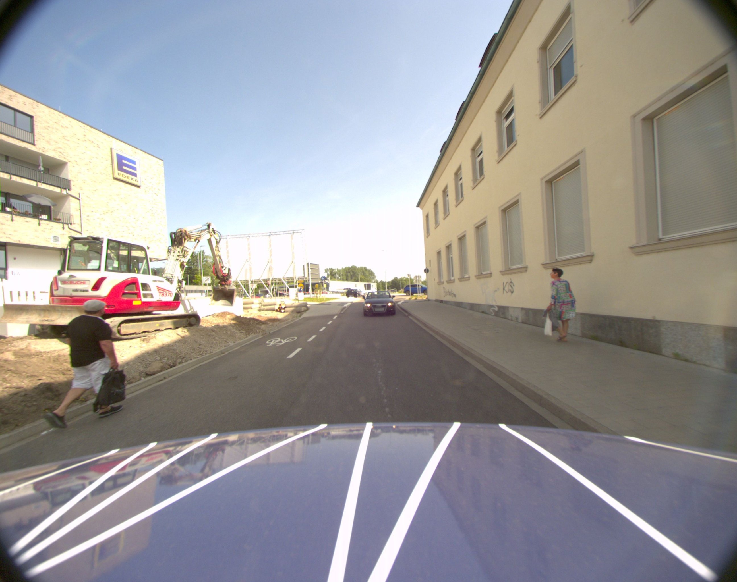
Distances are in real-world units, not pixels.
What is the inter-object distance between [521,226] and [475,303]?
4.85 m

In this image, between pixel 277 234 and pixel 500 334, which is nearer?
pixel 500 334

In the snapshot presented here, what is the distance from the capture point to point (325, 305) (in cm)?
2271

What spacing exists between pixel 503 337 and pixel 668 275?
3560 mm

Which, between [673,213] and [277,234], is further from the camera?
[277,234]

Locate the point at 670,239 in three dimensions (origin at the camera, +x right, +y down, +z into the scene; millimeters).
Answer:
(4949, -902, 4270)

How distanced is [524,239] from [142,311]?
35.2 feet

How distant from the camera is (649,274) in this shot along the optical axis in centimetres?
441

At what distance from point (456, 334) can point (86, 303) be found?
31.1 feet

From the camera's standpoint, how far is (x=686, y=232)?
4047 mm

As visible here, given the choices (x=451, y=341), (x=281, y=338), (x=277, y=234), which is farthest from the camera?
(x=277, y=234)

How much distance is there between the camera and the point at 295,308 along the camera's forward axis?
56.8 feet

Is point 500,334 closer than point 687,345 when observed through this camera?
No

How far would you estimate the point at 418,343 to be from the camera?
25.2ft

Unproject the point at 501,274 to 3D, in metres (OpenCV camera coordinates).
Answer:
(4.78, -0.68, 9.36)

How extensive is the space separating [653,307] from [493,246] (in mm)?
6034

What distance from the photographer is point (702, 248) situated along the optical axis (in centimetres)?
364

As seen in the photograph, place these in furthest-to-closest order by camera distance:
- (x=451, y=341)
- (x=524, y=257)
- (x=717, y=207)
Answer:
(x=524, y=257), (x=451, y=341), (x=717, y=207)

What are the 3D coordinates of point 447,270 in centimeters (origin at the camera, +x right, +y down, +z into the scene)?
(492, -151, 1642)

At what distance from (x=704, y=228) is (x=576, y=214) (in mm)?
2495

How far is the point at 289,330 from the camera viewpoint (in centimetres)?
1188

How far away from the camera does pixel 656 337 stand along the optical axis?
4.35 meters

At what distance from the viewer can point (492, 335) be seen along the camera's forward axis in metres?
7.51
